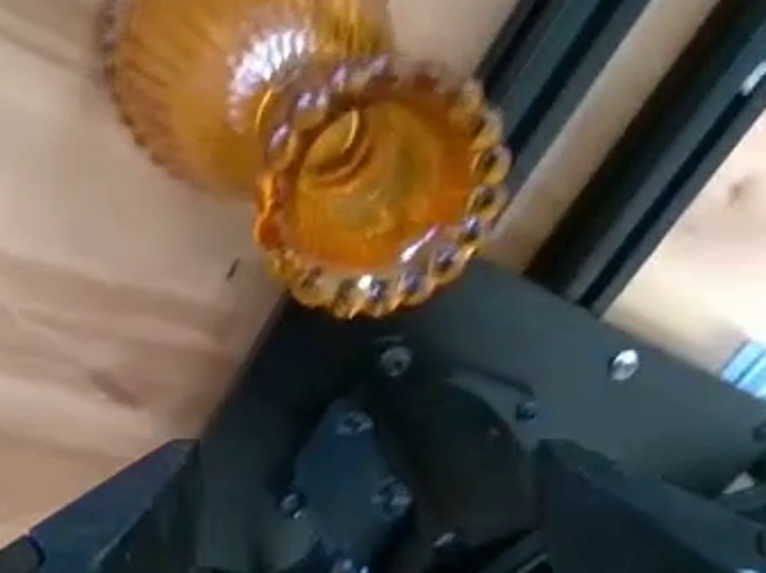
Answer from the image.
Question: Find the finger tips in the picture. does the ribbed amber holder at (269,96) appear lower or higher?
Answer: Higher.

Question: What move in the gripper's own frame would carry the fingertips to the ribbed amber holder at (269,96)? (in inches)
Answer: Left by 0.7 in / up by 2.0 in / forward by 2.0 in.

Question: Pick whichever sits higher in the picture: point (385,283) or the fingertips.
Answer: Point (385,283).

